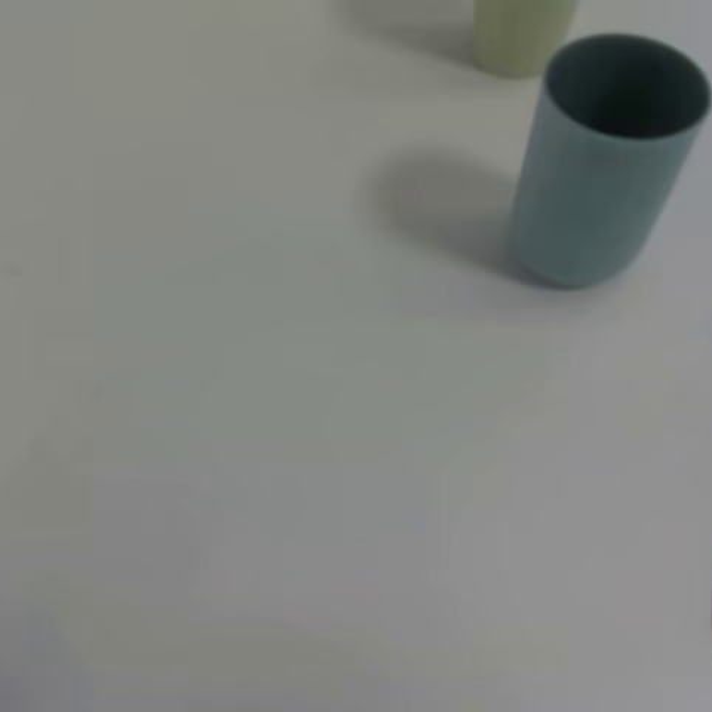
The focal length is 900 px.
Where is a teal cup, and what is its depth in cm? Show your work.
Position in the image: (602, 156)
Opposite edges: (538, 278), (651, 40)
Size in pixels = √((651 − 538)² + (278 − 40)²) = 263 px
Physical size ≈ 11.8 cm
Distance from the camera = focal length × physical size ÷ size in pixels = 900 × 11.8 ÷ 263 = 40.4 cm
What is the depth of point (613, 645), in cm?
34.0
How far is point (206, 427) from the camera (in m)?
0.405
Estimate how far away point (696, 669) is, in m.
0.333
